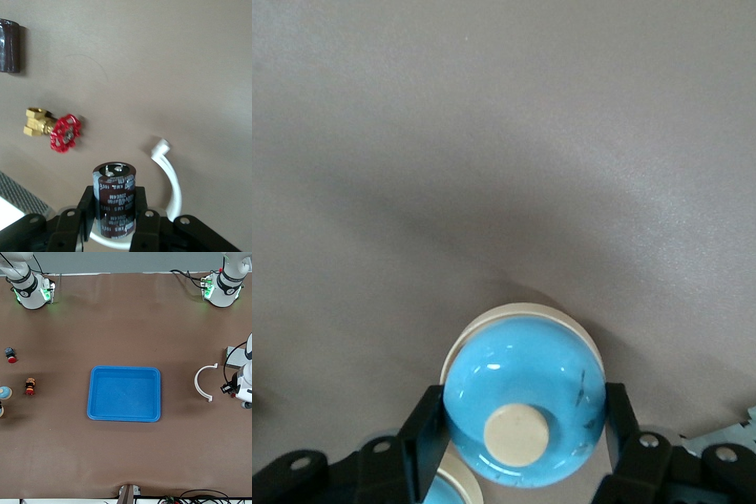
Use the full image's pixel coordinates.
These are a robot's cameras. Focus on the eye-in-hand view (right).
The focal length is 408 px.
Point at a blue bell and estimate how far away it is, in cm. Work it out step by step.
Pixel: (524, 402)
Endpoints: (445, 403), (603, 388)
Span in pixels = sqrt((603 - 445)**2 + (403 - 388)**2) = 159 px
Physical span ~ 5.3 cm
Depth = focal length * physical span / span in pixels = 408 * 5.3 / 159 = 13.6 cm
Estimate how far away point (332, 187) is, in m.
0.184
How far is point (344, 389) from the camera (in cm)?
19.4
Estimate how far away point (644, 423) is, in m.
0.188
